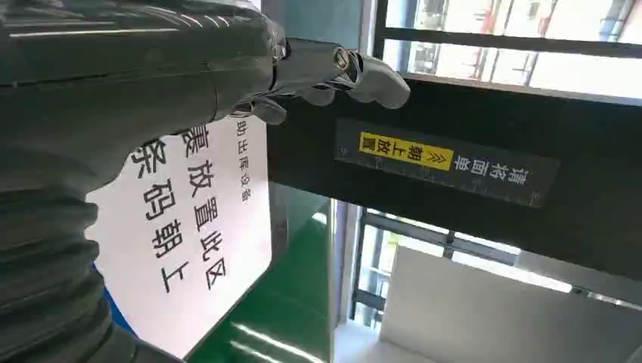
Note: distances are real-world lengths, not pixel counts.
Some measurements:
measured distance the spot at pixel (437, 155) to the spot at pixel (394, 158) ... 4.1 centimetres
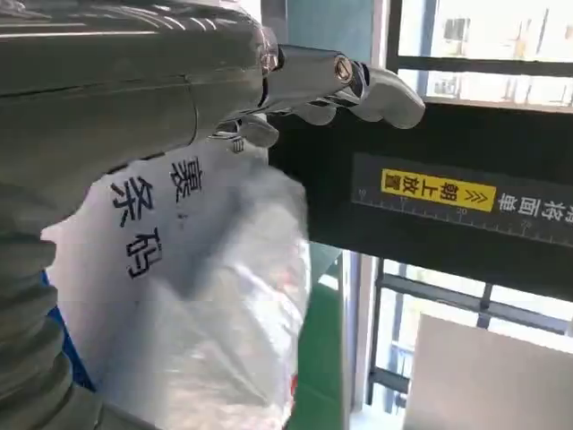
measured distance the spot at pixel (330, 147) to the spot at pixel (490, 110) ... 12.8 centimetres
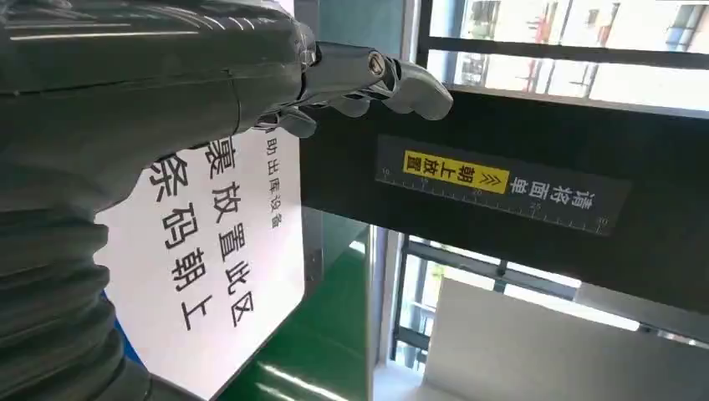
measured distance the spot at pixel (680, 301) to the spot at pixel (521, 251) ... 11.8 centimetres
